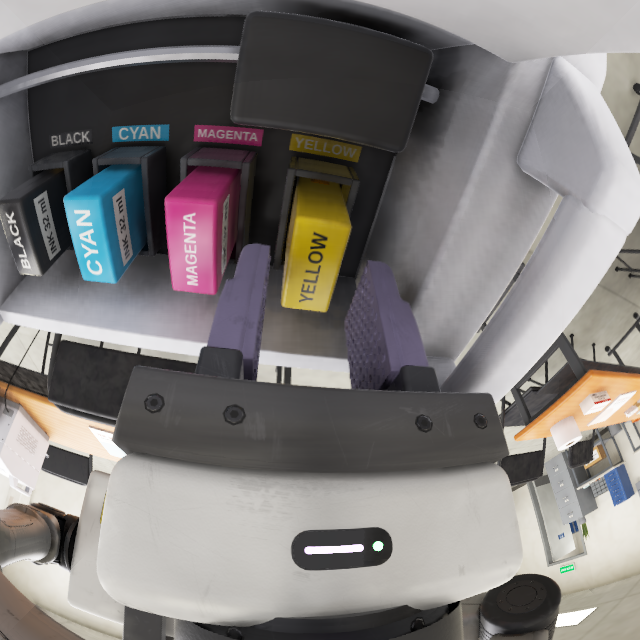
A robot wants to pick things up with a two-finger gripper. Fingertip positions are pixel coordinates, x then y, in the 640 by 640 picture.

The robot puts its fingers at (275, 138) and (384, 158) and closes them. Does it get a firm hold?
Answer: No

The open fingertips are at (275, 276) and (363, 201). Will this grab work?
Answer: No

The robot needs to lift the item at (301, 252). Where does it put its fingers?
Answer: [[268, 227], [355, 240]]

